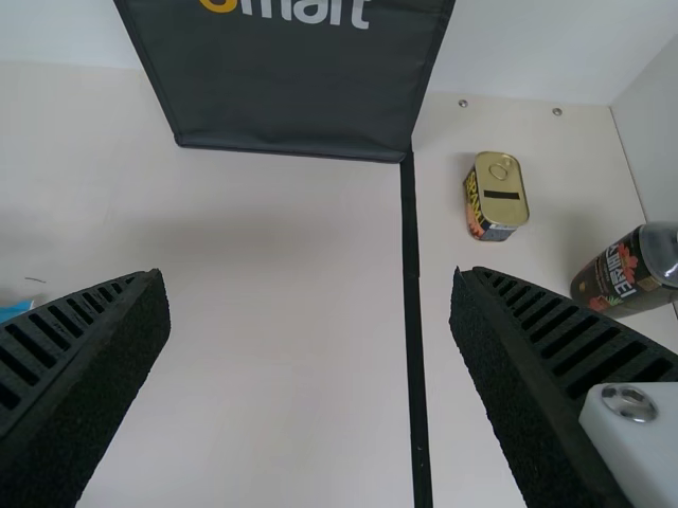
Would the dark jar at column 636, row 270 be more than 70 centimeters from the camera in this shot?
nope

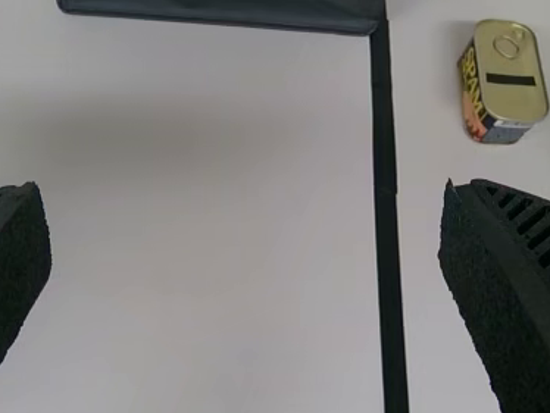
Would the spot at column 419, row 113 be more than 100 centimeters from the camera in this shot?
nope

